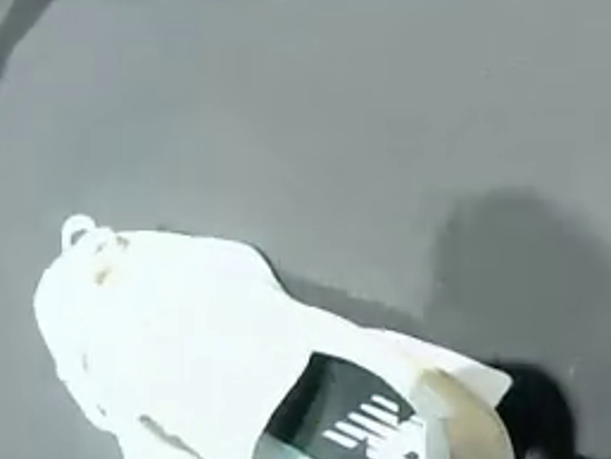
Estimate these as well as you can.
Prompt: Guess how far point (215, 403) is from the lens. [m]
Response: 0.177 m

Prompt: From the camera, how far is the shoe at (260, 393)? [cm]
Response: 17.1 cm

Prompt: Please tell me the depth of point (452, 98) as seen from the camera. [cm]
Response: 27.1 cm

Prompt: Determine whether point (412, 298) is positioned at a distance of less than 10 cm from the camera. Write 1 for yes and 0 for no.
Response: 0

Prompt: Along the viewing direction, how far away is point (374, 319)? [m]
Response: 0.255 m

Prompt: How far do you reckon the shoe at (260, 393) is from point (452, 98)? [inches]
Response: 7.5 in

